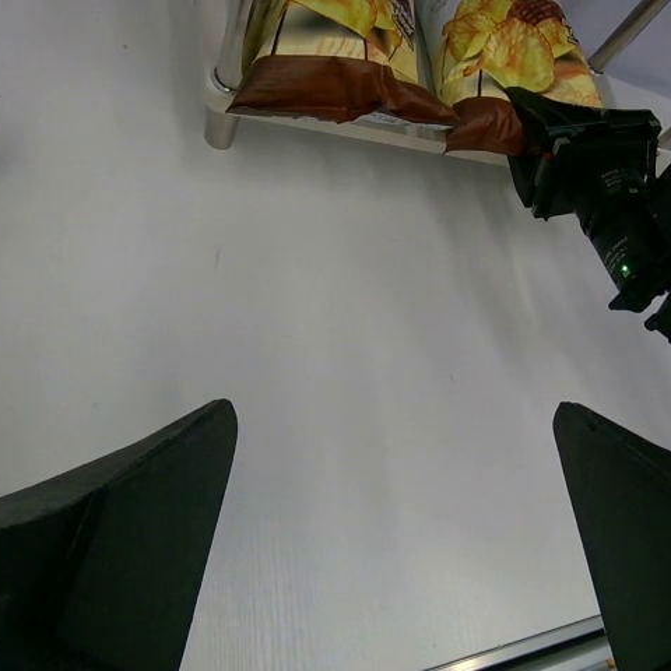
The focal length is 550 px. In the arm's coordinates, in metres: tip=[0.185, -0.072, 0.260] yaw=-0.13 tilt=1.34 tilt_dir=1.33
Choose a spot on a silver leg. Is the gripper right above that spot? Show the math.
Silver leg: pixel (218, 125)
Going straight down, the gripper lands at: (228, 519)
Error right in the image ≈ -0.059 m
Error up in the image ≈ 0.304 m
Image right, in the arm's axes = (cos(yaw), sin(yaw)) = (cos(-0.13), sin(-0.13)) = (0.992, -0.130)
Image up, in the arm's axes = (-sin(yaw), cos(yaw)) = (0.130, 0.992)
Move = error right · image right + error up · image up = -0.059 · (0.992, -0.130) + 0.304 · (0.130, 0.992) = (-0.019, 0.309) m
Goal = tip + move = (0.185, -0.072) + (-0.019, 0.309) = (0.166, 0.237) m
Distance to move = √((-0.019)² + 0.309²) = 0.310 m
Lined up (within 0.02 m)? 0.310 ≥ 0.02, so no
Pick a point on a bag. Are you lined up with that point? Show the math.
Bag: pixel (489, 45)
Going straight down, the gripper lands at: (228, 519)
Error right in the image ≈ 0.135 m
Error up in the image ≈ 0.381 m
Image right, in the arm's axes = (cos(yaw), sin(yaw)) = (cos(-0.13), sin(-0.13)) = (0.992, -0.130)
Image up, in the arm's axes = (-sin(yaw), cos(yaw)) = (0.130, 0.992)
Move = error right · image right + error up · image up = 0.135 · (0.992, -0.130) + 0.381 · (0.130, 0.992) = (0.183, 0.360) m
Goal = tip + move = (0.185, -0.072) + (0.183, 0.360) = (0.368, 0.288) m
Distance to move = √(0.183² + 0.360²) = 0.404 m
Lined up (within 0.02 m)? 0.404 ≥ 0.02, so no
